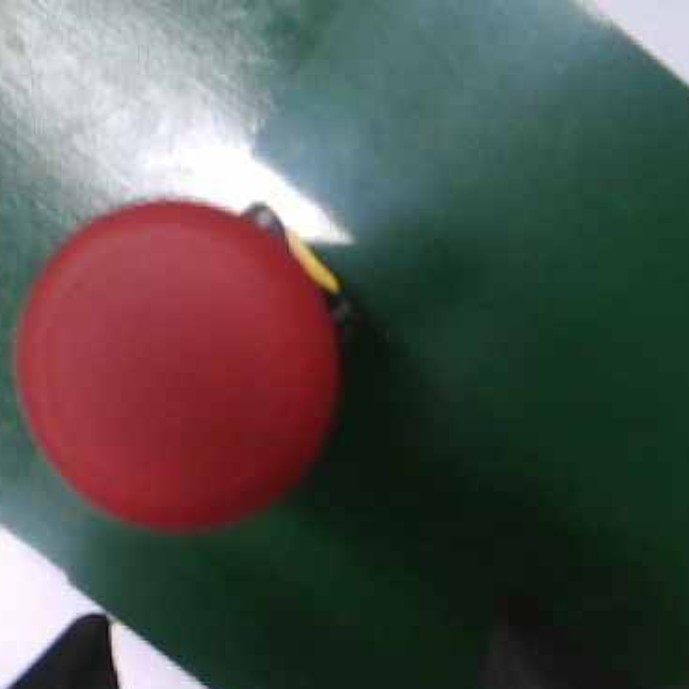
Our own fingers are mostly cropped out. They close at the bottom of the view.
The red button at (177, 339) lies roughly 4.7 centimetres from the fingertips.
